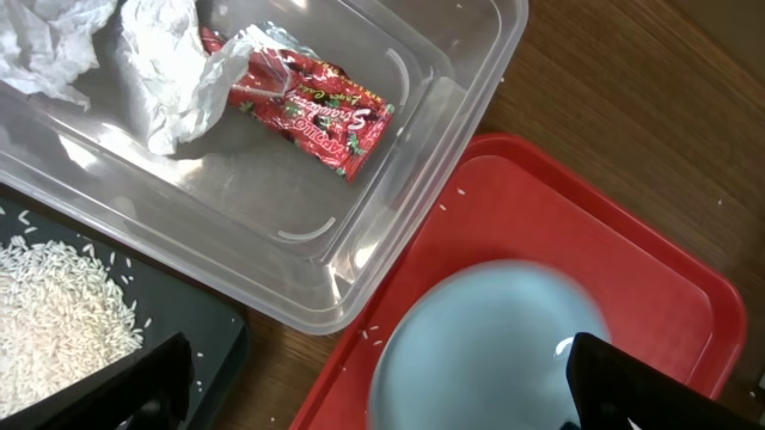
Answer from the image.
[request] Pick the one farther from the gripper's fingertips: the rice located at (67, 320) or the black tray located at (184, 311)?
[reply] rice
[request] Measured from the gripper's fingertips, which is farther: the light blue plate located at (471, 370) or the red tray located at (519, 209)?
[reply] red tray
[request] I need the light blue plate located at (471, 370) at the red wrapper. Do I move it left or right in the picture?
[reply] left
